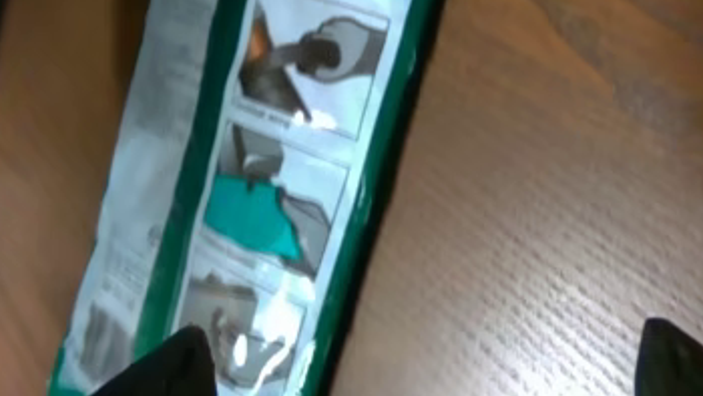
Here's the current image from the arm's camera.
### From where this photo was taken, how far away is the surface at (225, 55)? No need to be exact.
23cm.

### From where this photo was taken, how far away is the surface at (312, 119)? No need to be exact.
21cm.

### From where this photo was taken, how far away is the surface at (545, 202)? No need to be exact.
18cm.

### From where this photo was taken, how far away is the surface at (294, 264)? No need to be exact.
22cm.

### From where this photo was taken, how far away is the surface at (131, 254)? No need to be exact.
27cm.

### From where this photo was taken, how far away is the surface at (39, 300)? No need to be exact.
35cm.

